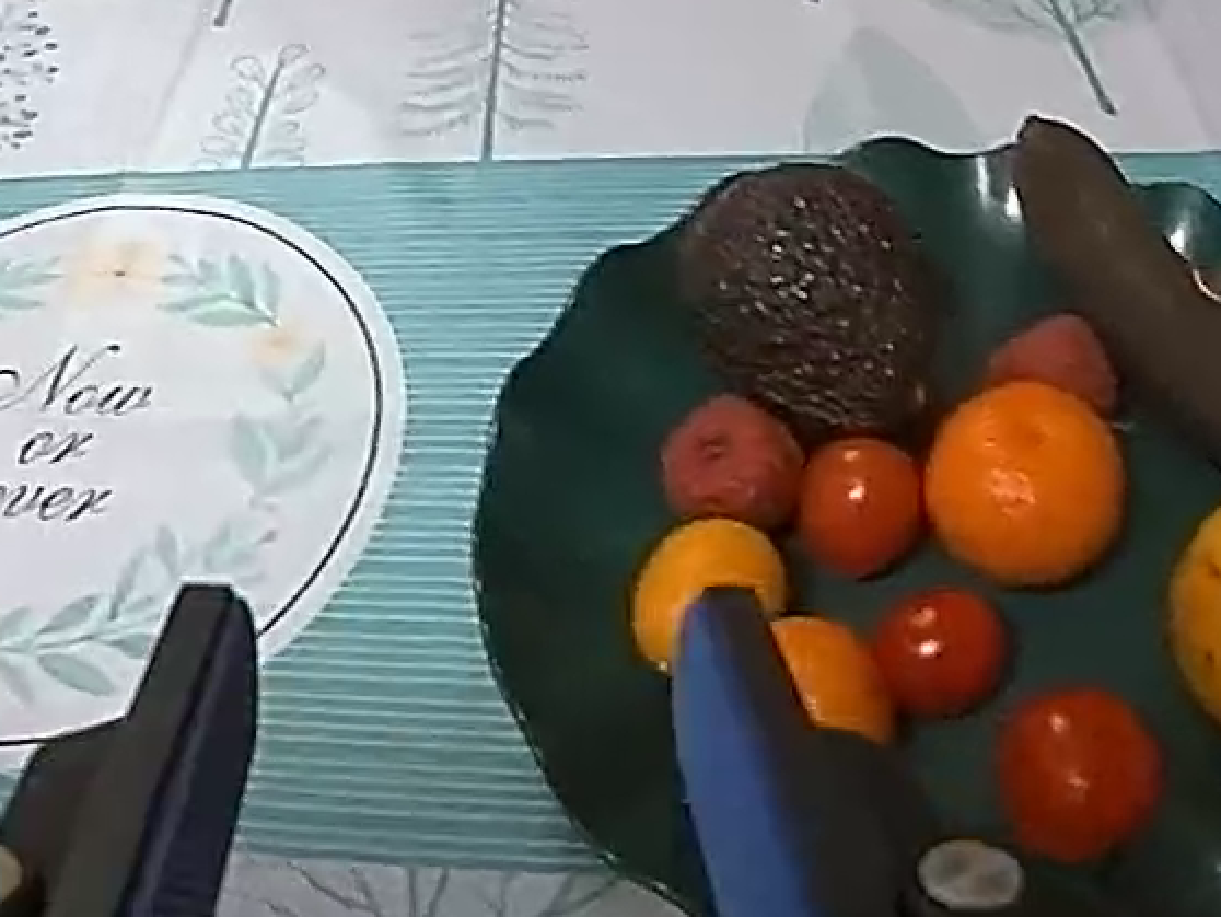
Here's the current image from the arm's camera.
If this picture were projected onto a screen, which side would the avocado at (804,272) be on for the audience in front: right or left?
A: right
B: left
A
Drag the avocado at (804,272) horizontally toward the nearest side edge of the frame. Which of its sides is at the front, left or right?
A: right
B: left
A
